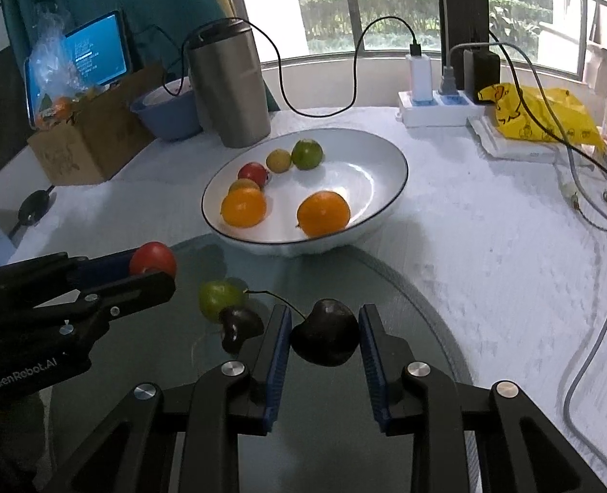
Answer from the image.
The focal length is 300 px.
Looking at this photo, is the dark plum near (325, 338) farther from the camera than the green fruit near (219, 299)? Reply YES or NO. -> NO
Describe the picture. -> Black robot grippers hold a dark cherry-like fruit and a small red fruit over a table with a white bowl of mixed fruit, near a window.
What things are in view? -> Robot grippers, fruit, white bowl, metal canister, cardboard box, cables, yellow bag
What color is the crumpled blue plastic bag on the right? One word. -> Yellow
